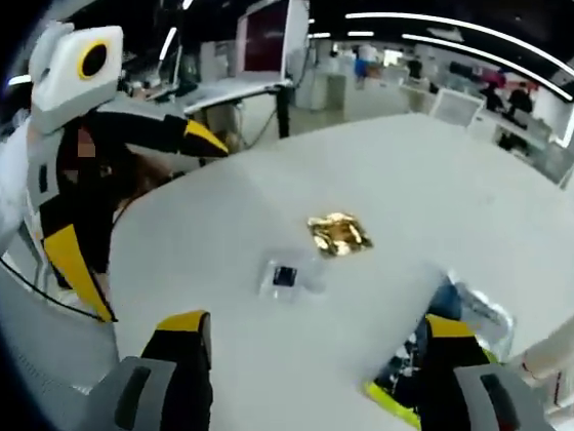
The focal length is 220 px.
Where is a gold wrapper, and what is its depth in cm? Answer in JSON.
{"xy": [339, 235], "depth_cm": 25.4}
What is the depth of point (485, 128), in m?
1.493
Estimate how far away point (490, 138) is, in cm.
151.3
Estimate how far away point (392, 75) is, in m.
2.235
